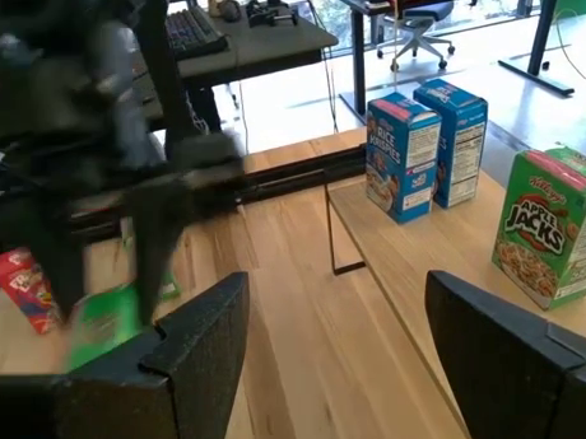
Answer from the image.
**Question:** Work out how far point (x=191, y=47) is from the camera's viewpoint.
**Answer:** It's roughly 1.053 meters from the lens.

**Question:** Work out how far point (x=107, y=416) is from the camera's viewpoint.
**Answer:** It's roughly 0.046 meters from the lens.

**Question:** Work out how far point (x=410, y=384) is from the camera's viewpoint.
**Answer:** It's roughly 0.468 meters from the lens.

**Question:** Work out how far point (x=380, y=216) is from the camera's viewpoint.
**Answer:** It's roughly 0.477 meters from the lens.

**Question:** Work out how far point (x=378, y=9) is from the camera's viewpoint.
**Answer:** It's roughly 2.304 meters from the lens.

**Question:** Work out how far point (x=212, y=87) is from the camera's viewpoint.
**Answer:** It's roughly 1.044 meters from the lens.

